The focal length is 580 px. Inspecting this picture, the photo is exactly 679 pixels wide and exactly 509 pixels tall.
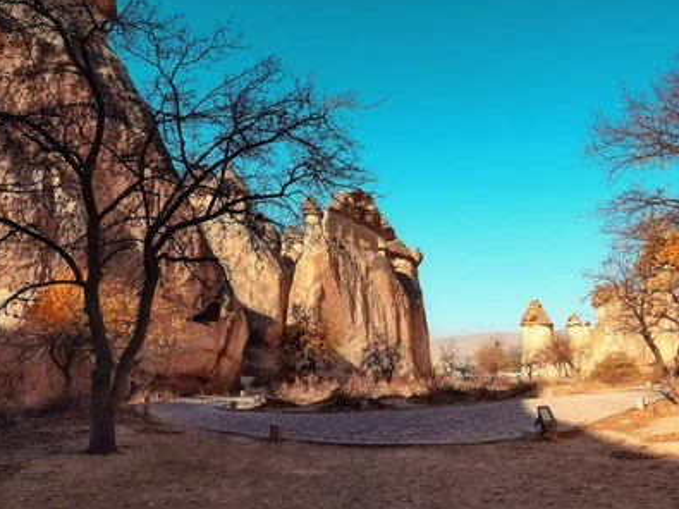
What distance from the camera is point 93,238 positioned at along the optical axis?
8.88 m

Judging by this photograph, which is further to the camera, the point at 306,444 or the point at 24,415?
the point at 24,415

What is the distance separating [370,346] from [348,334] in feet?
5.16

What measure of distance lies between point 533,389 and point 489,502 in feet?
68.9

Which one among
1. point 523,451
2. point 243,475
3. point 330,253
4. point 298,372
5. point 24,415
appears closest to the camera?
point 243,475

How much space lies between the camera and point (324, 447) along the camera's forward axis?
10624 millimetres

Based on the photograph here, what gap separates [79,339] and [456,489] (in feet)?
38.6

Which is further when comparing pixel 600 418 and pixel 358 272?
pixel 358 272

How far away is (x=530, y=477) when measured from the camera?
7.57 m

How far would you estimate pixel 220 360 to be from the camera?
2903 centimetres

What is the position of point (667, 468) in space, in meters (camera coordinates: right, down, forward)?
(4.29, 2.79, 7.36)

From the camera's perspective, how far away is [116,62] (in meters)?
26.0

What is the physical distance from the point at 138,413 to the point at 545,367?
44.2 m

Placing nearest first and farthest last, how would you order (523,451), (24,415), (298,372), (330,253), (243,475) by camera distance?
(243,475) → (523,451) → (24,415) → (298,372) → (330,253)

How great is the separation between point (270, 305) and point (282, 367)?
570cm

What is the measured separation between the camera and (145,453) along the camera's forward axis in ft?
29.9

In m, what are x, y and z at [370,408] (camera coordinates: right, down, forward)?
(1.05, 5.07, 19.12)

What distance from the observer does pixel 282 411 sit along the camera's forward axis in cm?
1836

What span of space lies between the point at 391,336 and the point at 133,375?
19177 millimetres

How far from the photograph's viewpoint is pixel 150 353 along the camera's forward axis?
59.6ft

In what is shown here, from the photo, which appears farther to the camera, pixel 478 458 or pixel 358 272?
pixel 358 272

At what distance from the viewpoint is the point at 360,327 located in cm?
3659

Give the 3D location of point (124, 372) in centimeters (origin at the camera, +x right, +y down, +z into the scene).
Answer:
(-326, 179, 904)
